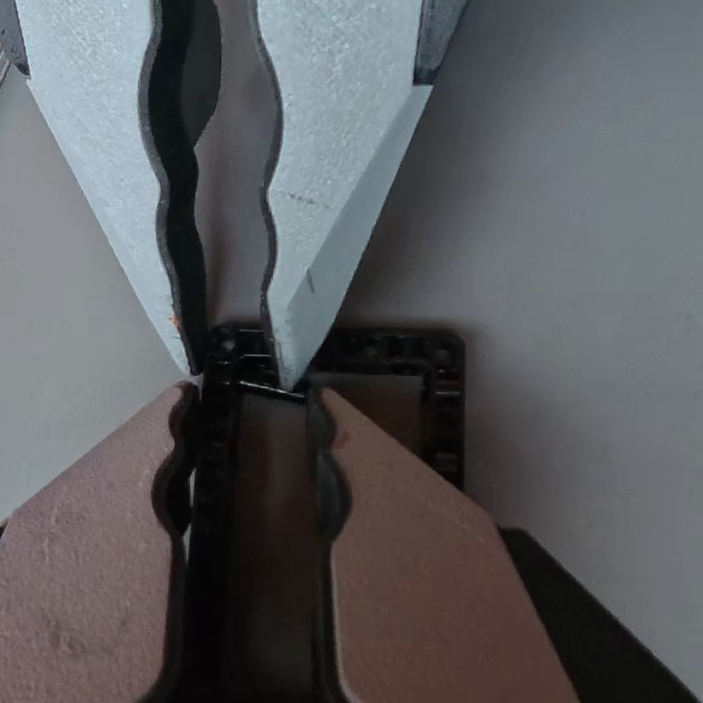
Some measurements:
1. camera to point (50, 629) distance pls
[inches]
3 inches.
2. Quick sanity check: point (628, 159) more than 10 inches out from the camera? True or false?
False.
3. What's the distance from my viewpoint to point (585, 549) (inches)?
6 inches.
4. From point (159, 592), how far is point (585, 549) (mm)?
101 millimetres.
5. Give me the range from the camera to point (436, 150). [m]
0.18 metres.
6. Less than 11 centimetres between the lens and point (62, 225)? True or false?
False.
